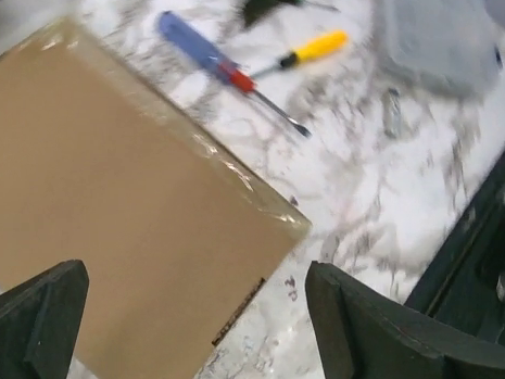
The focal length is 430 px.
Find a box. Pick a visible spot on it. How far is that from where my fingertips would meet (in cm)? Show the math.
Where the fingertips would meet: at (196, 273), depth ≈ 14.9 cm
Box: at (51, 159), depth ≈ 29.8 cm
Ahead = object depth - fingertip depth = 29.8 - 14.9 = 14.9 cm
Right of the fingertips ≈ -10.8 cm
Down from the fingertips ≈ -6.1 cm
Total distance = sqrt(ahead^2 + right^2 + down^2) = sqrt(14.9^2 + (-10.8)^2 + (-6.1)^2) = 19.4 cm
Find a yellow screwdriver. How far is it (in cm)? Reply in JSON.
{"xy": [326, 45], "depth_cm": 47.2}
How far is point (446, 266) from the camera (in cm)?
42.4
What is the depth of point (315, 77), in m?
0.472
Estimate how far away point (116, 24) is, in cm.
43.2
